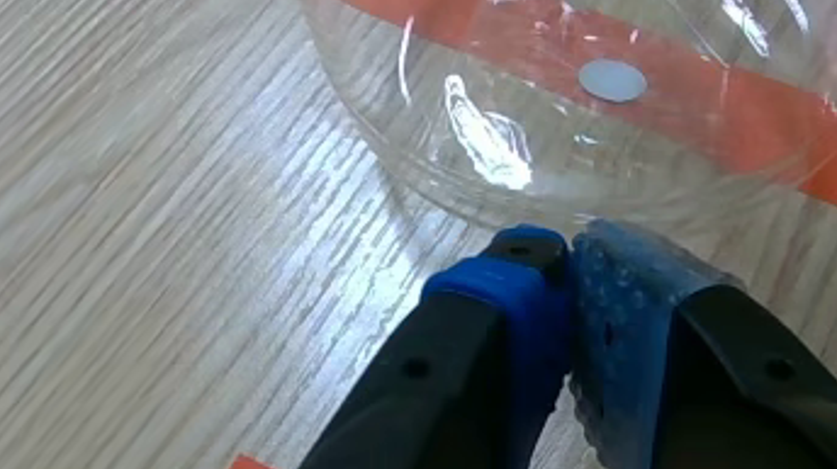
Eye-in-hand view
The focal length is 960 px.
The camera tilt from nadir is 33 deg.
